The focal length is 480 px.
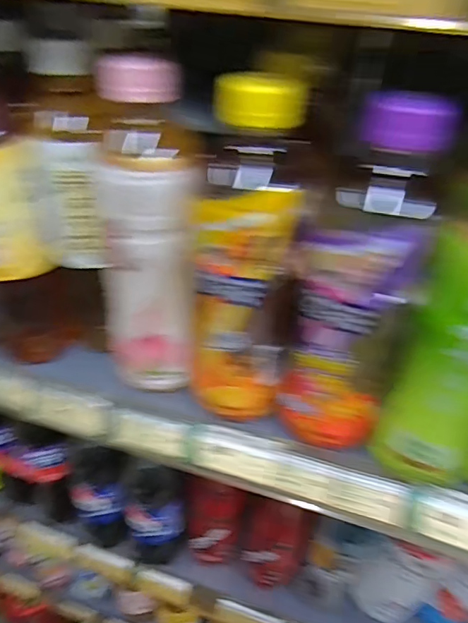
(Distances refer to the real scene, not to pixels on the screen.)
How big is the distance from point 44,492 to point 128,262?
39.0 cm

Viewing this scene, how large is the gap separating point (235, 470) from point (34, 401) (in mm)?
169

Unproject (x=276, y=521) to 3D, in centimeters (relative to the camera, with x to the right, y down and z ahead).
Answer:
(4.4, 21.7, 47.9)

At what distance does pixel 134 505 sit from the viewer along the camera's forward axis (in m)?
0.494

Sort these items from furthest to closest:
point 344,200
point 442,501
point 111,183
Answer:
point 442,501 → point 111,183 → point 344,200

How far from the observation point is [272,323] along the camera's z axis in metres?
0.303

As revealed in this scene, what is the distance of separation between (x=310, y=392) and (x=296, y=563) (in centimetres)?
28.8

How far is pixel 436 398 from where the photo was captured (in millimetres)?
278

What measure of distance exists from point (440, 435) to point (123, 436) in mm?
224

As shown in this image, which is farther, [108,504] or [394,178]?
[108,504]

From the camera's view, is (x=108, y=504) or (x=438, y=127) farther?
(x=108, y=504)

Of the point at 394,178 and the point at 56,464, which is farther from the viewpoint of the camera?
the point at 56,464

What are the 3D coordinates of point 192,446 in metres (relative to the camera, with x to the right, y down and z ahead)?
(-0.031, 0.100, 0.348)

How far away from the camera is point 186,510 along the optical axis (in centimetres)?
50.4

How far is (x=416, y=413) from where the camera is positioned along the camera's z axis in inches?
11.40

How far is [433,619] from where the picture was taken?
0.520 metres

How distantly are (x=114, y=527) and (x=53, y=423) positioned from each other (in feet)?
0.740

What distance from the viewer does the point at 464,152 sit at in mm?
292

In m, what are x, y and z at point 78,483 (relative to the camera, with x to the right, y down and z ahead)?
(-0.167, 0.185, 0.497)

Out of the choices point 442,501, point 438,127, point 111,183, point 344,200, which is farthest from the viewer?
point 442,501

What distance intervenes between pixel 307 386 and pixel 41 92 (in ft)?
0.789

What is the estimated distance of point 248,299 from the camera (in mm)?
277

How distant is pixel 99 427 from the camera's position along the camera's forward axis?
0.366 meters
